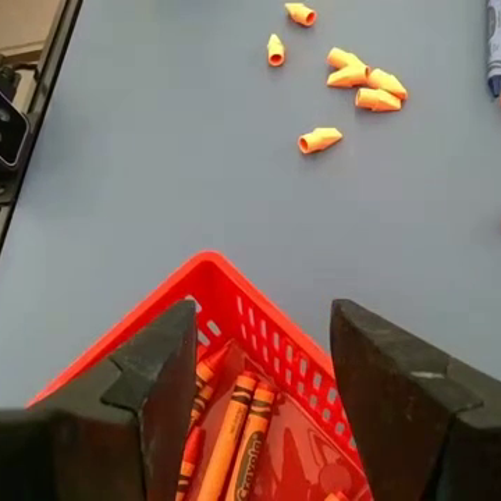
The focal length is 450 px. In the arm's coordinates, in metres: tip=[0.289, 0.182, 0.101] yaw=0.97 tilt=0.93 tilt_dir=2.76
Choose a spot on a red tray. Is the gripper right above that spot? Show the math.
Red tray: at (312, 468)
Spot straight below the gripper: (307, 396)
Offset right in the picture ≈ -0.003 m
Offset up in the picture ≈ -0.023 m
Picture right, in the arm's axes = (cos(yaw), sin(yaw)) = (cos(0.97), sin(0.97)) = (0.565, 0.825)
Picture up, in the arm's axes = (-sin(yaw), cos(yaw)) = (-0.825, 0.565)
Move = offset right × picture right + offset up × picture up = -0.003 × (0.565, 0.825) + (-0.023) × (-0.825, 0.565) = (0.017, -0.015) m
Goal = tip + move = (0.289, 0.182) + (0.017, -0.015) = (0.306, 0.167) m
Distance to move = √(0.017² + (-0.015)²) = 0.023 m
Lined up (within 0.02 m)? 0.023 ≥ 0.02, so no
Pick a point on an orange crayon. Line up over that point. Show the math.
Orange crayon: at (241, 397)
Spot straight below the gripper: (307, 396)
Offset right in the picture ≈ -0.029 m
Offset up in the picture ≈ 0.005 m
Picture right, in the arm's axes = (cos(yaw), sin(yaw)) = (cos(0.97), sin(0.97)) = (0.565, 0.825)
Picture up, in the arm's axes = (-sin(yaw), cos(yaw)) = (-0.825, 0.565)
Move = offset right × picture right + offset up × picture up = -0.029 × (0.565, 0.825) + 0.005 × (-0.825, 0.565) = (-0.021, -0.021) m
Goal = tip + move = (0.289, 0.182) + (-0.021, -0.021) = (0.268, 0.161) m
Distance to move = √((-0.021)² + (-0.021)²) = 0.030 m
Lined up already (within 0.02 m)? 0.030 ≥ 0.02, so no
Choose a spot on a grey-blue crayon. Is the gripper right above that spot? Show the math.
Grey-blue crayon: at (491, 28)
Spot straight below the gripper: (307, 396)
Offset right in the picture ≈ 0.127 m
Offset up in the picture ≈ 0.212 m
Picture right, in the arm's axes = (cos(yaw), sin(yaw)) = (cos(0.97), sin(0.97)) = (0.565, 0.825)
Picture up, in the arm's axes = (-sin(yaw), cos(yaw)) = (-0.825, 0.565)
Move = offset right × picture right + offset up × picture up = 0.127 × (0.565, 0.825) + 0.212 × (-0.825, 0.565) = (-0.103, 0.225) m
Goal = tip + move = (0.289, 0.182) + (-0.103, 0.225) = (0.186, 0.407) m
Distance to move = √((-0.103)² + 0.225²) = 0.247 m
Lined up (within 0.02 m)? 0.247 ≥ 0.02, so no
